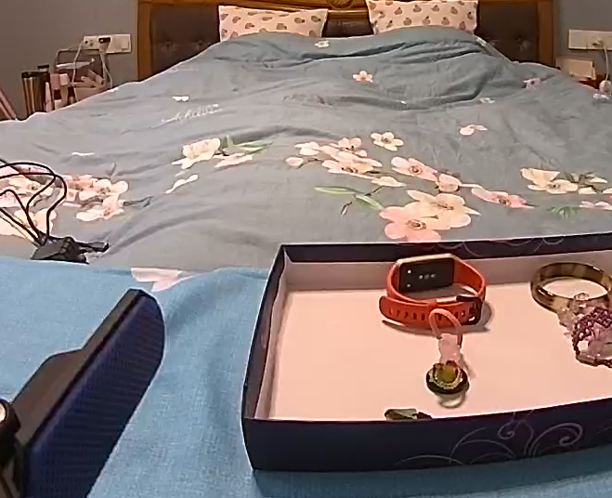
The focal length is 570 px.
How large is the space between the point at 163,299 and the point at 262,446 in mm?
168

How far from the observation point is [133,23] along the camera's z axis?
94.40 inches

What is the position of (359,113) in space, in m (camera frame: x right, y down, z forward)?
(0.118, -0.298, 1.238)

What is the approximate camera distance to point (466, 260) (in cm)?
40.1

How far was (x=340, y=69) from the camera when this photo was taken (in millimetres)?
1822

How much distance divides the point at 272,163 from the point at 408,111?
0.679 metres

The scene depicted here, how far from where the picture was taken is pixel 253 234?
0.627 m

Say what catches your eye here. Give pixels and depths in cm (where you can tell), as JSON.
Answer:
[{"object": "dark blue tray box", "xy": [440, 438], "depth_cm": 23.7}, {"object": "orange watch", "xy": [433, 289]}, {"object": "brown bangle", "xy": [574, 286]}, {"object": "pink charm", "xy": [443, 372], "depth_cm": 29.7}]

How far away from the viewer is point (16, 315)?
36.8 cm

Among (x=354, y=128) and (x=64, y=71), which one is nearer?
(x=354, y=128)

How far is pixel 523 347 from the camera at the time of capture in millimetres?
326

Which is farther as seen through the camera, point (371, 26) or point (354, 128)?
point (371, 26)

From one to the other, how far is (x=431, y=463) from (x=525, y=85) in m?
1.764

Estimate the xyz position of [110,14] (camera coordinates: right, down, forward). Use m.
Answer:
(-0.944, -1.032, 2.392)

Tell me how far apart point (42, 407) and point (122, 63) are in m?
2.668

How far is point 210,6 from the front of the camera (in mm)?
2212

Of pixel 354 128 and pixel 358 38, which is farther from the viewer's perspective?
pixel 358 38

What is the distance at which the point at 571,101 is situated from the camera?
1425 millimetres
